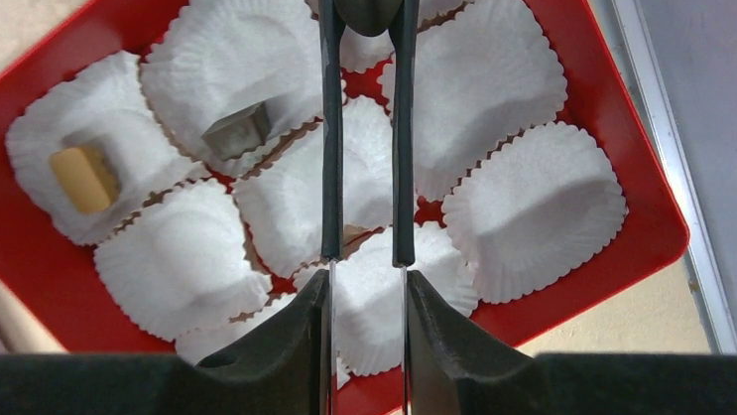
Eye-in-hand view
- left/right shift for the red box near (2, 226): left 16.1 cm
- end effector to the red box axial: 3.7 cm
